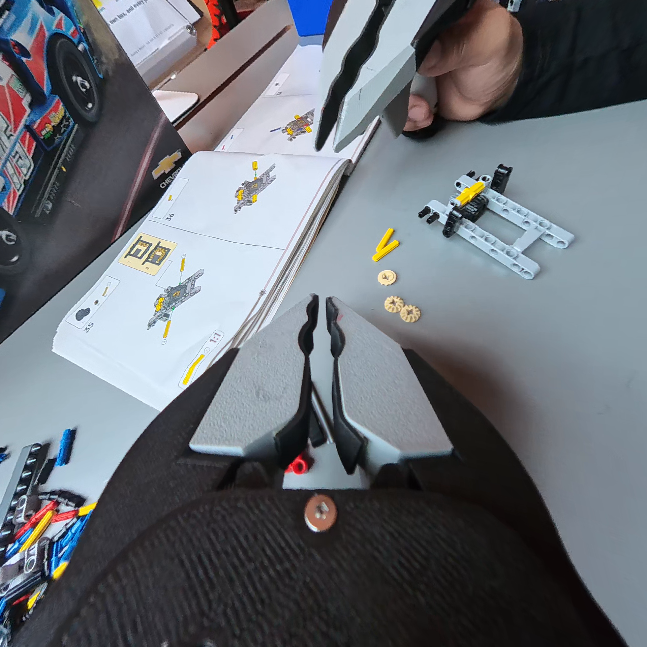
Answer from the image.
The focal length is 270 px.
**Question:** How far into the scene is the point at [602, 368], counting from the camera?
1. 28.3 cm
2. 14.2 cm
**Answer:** 2

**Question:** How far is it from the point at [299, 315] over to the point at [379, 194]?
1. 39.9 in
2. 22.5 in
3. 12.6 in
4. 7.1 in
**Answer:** 4

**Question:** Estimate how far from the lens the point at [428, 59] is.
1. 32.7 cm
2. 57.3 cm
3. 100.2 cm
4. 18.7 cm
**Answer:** 4

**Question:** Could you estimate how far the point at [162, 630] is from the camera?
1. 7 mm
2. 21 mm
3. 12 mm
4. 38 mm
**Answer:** 4

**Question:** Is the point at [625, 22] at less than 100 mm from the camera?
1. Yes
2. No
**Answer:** 2

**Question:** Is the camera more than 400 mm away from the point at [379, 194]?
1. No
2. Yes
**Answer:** 1

